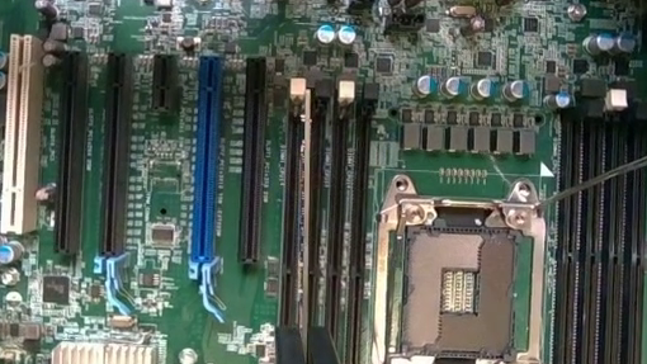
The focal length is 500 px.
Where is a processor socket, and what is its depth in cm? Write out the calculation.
Location: (461, 283)
Opposite edges: (372, 282), (543, 286)
Span in the image = sqrt((543 - 372)^2 + (286 - 282)^2) = 171 px
Real span ≈ 7.8 cm
Depth = focal length * real span / span in the image = 500 * 7.8 / 171 = 22.8 cm
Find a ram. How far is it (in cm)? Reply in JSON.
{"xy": [298, 213], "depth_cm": 22.4}
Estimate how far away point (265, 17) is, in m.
0.228
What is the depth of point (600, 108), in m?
0.206
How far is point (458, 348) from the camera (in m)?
0.223
